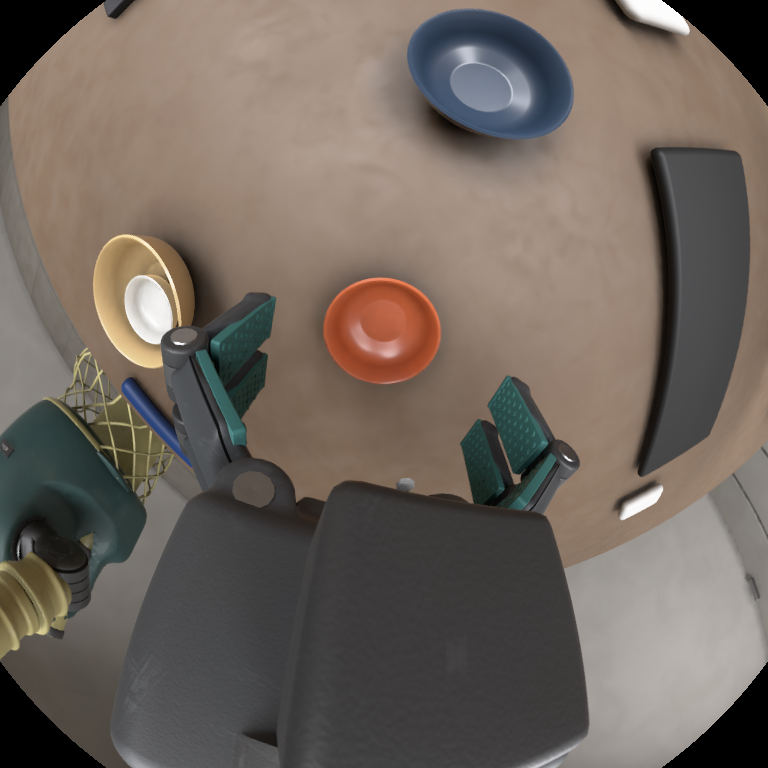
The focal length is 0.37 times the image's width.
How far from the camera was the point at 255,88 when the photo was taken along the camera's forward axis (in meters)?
0.111

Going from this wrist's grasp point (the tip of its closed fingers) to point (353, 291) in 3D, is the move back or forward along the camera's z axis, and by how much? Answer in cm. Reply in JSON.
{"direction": "forward", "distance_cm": 5.0}

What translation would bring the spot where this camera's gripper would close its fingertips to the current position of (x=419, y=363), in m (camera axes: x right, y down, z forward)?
(0.027, -0.013, 0.070)

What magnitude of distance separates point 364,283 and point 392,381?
7.5cm

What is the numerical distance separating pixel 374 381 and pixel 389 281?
76 millimetres

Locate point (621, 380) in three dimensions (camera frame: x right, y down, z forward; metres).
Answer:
(0.257, -0.004, 0.234)

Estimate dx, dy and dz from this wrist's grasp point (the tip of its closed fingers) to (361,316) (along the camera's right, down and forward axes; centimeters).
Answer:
(-1.6, -4.9, 7.4)

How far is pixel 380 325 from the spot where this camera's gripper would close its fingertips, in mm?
89

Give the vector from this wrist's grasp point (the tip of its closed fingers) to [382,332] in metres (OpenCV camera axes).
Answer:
(0.000, -0.038, 0.081)

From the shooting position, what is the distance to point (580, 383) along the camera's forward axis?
240 millimetres

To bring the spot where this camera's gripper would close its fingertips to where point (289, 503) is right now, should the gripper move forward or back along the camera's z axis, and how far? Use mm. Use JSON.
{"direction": "back", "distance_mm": 90}

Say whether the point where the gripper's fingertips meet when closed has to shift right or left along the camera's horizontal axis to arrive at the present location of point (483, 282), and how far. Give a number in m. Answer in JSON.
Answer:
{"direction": "right", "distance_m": 0.076}

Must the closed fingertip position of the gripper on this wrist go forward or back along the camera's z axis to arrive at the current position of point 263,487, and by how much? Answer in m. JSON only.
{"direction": "back", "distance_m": 0.090}

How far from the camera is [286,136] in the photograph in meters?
0.138

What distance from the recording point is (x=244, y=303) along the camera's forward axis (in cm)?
10.0

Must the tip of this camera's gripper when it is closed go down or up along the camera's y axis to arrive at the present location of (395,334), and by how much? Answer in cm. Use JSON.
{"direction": "up", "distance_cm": 3.6}

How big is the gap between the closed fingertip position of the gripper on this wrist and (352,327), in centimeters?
9.0

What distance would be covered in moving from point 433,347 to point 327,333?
74 millimetres

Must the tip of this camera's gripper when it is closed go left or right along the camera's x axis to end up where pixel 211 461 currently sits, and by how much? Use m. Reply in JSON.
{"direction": "left", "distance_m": 0.036}

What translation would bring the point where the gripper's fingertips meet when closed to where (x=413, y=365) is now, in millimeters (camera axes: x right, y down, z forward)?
(23, -12, 74)
